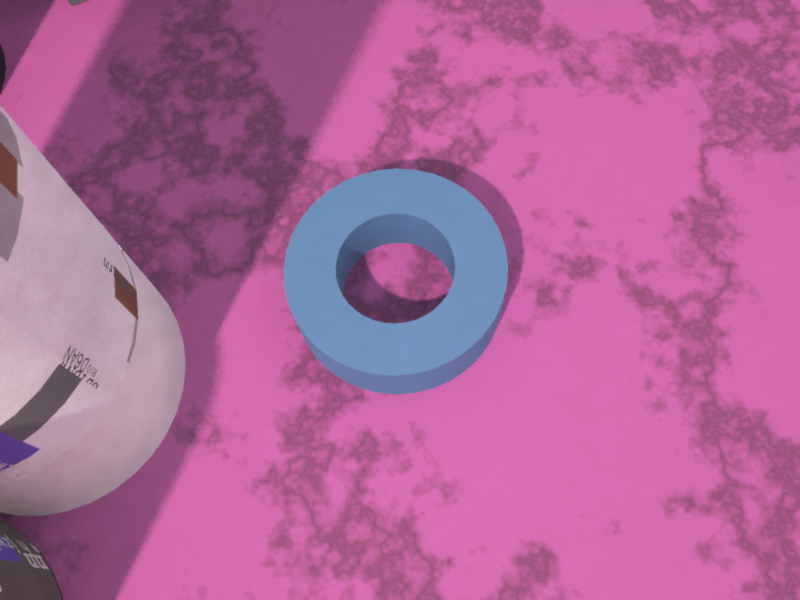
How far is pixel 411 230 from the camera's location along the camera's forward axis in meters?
0.238

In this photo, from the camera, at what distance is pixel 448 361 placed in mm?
214

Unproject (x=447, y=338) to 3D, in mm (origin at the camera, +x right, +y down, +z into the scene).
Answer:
(12, 10, 216)

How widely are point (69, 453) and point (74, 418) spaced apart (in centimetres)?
1.4

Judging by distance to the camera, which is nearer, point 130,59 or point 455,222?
point 455,222

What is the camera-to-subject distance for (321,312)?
0.722 ft

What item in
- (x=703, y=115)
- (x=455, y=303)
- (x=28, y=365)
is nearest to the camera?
(x=28, y=365)

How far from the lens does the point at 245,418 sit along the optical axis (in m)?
0.230

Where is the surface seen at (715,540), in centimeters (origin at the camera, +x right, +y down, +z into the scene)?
(8.0, 6.1, 21.3)

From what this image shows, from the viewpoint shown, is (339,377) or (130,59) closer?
(339,377)

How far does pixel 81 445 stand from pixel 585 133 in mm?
169

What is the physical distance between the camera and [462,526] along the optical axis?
21.7cm

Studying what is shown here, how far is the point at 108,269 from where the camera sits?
0.602 ft

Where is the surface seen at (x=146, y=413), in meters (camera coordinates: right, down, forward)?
(-0.064, 0.029, 0.213)

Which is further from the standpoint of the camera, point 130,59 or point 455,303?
point 130,59

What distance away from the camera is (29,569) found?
0.659 ft

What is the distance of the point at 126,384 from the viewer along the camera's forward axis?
19.7 centimetres

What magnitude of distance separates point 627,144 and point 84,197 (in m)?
0.167

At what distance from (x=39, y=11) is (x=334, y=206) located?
0.452ft

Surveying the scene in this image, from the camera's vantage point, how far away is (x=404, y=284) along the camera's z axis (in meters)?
0.242

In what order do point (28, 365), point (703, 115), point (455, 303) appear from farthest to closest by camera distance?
point (703, 115) → point (455, 303) → point (28, 365)

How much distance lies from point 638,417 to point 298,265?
10.0 centimetres

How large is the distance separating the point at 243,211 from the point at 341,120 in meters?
0.043
